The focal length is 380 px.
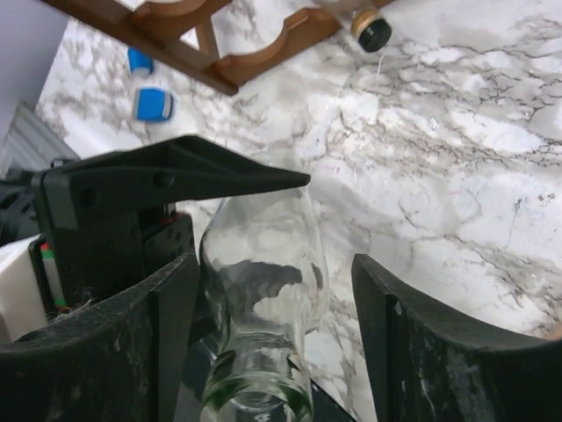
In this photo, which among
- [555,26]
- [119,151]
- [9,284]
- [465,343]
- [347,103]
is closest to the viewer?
[465,343]

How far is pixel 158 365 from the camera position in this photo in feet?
0.337

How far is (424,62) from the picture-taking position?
0.348 meters

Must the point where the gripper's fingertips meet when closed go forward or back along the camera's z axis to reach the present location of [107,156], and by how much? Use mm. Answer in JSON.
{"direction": "forward", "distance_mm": 23}

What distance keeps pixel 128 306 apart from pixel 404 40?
1.178 feet

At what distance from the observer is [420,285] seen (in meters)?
0.341

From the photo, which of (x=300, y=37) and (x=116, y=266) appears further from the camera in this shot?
(x=300, y=37)

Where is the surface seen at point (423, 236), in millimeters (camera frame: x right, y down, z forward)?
(129, 23, 342)

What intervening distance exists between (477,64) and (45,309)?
0.359 metres

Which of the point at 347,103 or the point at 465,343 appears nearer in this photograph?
the point at 465,343

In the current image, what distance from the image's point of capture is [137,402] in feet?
0.292

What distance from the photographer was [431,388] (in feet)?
0.223

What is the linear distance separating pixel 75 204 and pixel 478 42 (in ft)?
1.115

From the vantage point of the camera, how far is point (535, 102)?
0.303 meters

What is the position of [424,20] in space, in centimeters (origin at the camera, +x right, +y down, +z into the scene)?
(13.4, -17.7, 34.9)

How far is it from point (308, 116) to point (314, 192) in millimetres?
82

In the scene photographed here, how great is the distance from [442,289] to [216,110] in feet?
1.060

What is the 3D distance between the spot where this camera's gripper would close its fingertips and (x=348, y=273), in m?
0.240

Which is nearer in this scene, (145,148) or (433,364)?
(433,364)

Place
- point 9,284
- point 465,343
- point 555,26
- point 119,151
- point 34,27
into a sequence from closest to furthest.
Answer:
point 465,343 → point 9,284 → point 119,151 → point 555,26 → point 34,27

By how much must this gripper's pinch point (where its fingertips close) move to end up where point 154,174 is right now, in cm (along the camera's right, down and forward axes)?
(-5.4, -3.6, 2.1)

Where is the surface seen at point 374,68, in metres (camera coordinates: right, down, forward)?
(0.092, -0.140, 0.372)

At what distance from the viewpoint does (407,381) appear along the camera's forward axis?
83 mm

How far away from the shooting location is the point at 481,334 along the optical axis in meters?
0.069

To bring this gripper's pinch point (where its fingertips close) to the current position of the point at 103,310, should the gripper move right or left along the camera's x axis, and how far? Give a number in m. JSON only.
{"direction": "left", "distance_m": 0.041}

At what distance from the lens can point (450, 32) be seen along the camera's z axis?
338 millimetres

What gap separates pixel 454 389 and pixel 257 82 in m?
0.423
